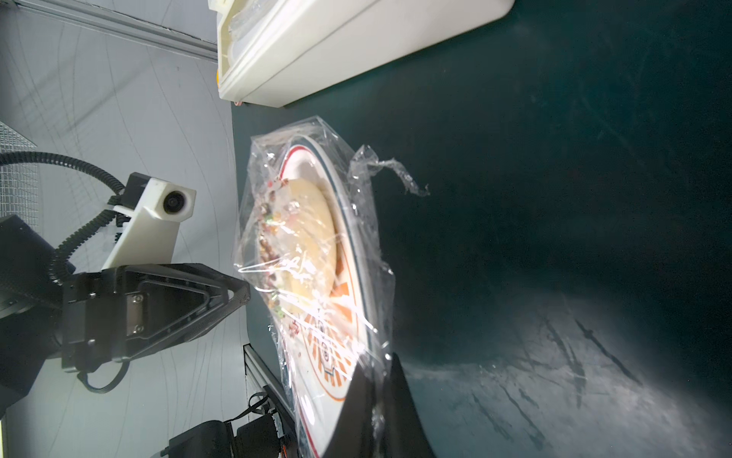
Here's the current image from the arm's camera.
depth reading for the surface at (608, 21): 97 millimetres
the surface at (214, 392) z distance from camera: 623 millimetres
measured depth of the surface at (585, 392): 107 millimetres
depth reading for the surface at (382, 123): 199 millimetres
the surface at (484, 393) distance to camera: 142 millimetres
the surface at (117, 219) depth estimate: 218 millimetres
camera range to the surface at (248, 374): 621 millimetres
